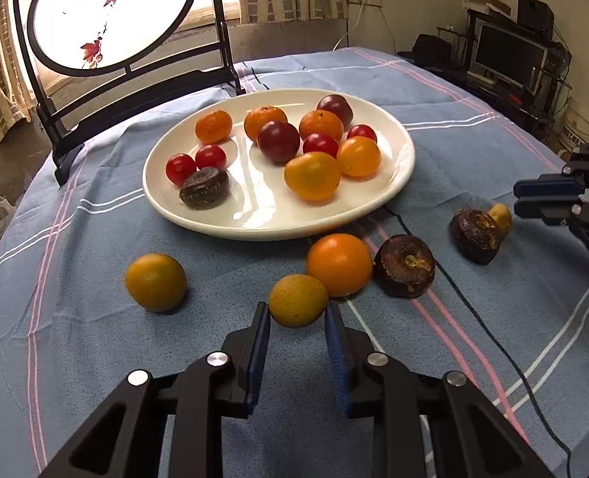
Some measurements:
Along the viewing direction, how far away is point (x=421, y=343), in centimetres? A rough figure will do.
around 13cm
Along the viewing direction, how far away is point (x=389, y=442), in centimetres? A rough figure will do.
around 4cm
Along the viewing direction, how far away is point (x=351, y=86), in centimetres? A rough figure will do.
around 40cm
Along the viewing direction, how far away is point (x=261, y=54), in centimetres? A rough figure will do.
around 93cm
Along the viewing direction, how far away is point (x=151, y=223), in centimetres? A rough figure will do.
around 21cm
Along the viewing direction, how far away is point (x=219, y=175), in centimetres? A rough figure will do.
around 20cm
